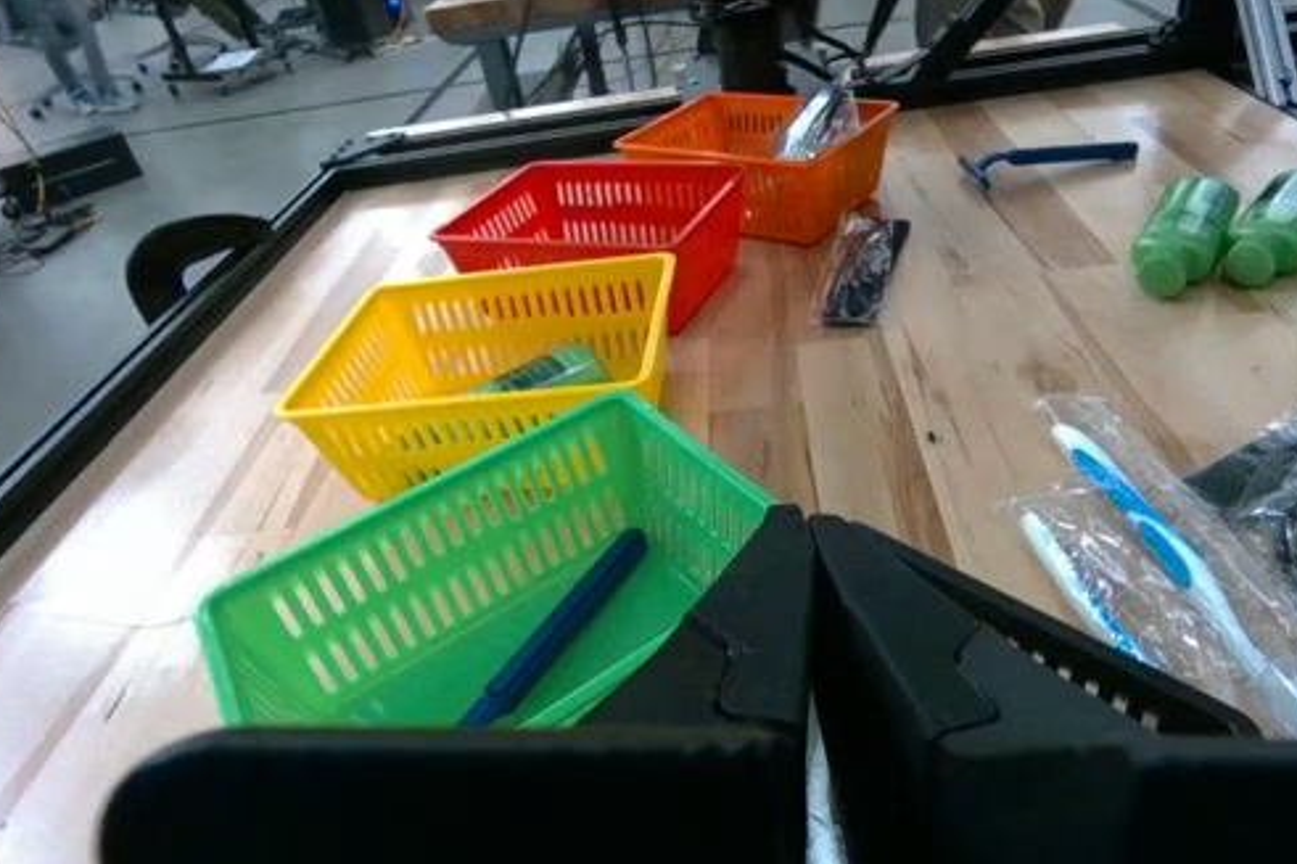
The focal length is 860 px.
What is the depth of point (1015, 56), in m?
0.81
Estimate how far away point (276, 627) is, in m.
0.29
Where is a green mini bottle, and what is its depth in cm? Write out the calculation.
Position in the image: (1176, 249)
Edges: (1149, 220), (1218, 254)
Size in the image = √((1218 − 1149)² + (254 − 220)²) = 77 px
Real size ≈ 3.9 cm
Distance = focal length × real size ÷ size in the image = 860 × 3.9 ÷ 77 = 43.6 cm
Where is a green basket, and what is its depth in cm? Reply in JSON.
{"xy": [365, 632], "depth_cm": 31.3}
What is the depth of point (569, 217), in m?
0.63
